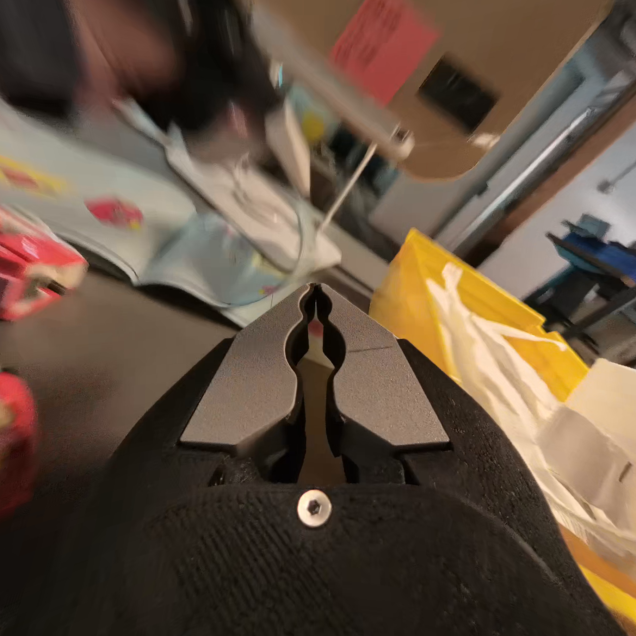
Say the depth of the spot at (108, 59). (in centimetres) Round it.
11
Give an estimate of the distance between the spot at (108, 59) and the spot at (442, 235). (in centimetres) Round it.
423
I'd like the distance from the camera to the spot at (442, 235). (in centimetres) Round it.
382
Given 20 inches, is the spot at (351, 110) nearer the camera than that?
Yes
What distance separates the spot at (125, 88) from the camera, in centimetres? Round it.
12
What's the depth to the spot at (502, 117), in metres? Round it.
0.27
